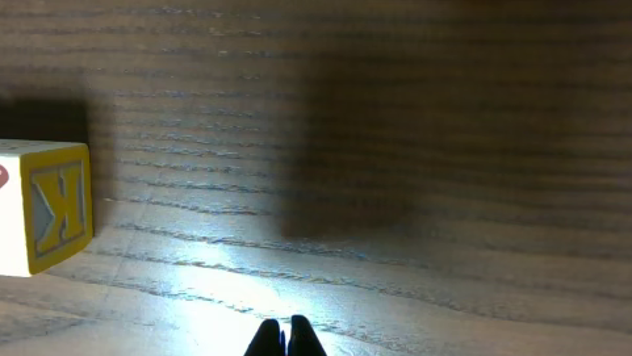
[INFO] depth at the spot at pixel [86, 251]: 12.3 cm
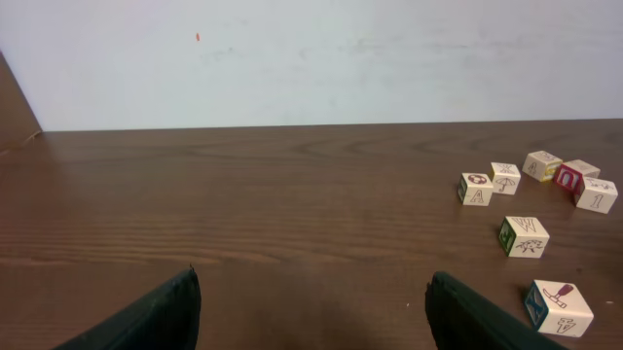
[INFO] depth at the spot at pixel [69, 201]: 42.3 cm
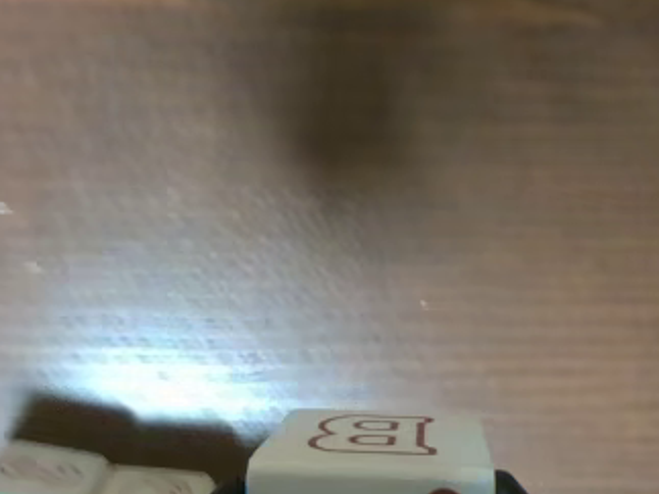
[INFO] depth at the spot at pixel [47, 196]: 17.8 cm
